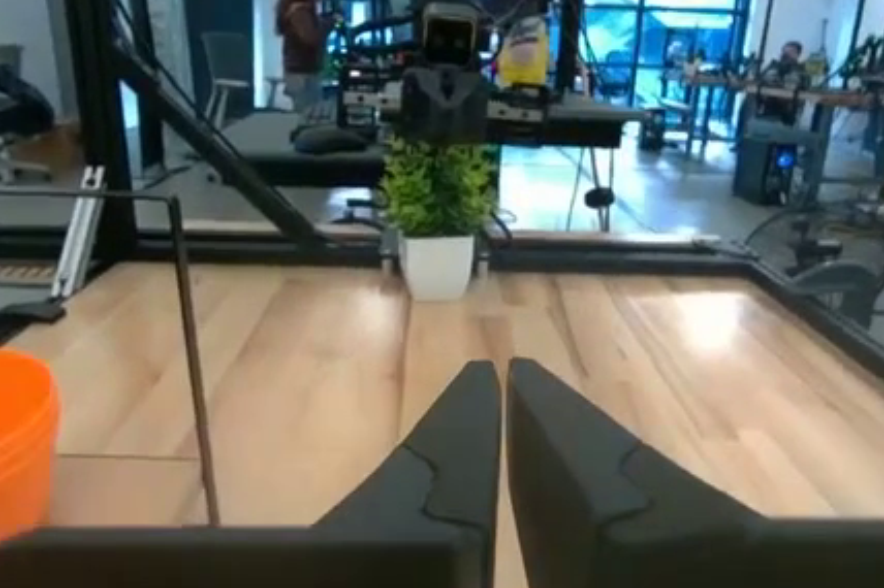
Would the gripper, opening to 140 mm, be too small for the white pot located at (434, 258)?
Answer:
Nope.
i want the white pot located at (434, 258) where the potted plant located at (438, 176) is. how far left/right, up/down and forward/back in camera terms?
Answer:
Right 4 mm, up 81 mm and back 22 mm.
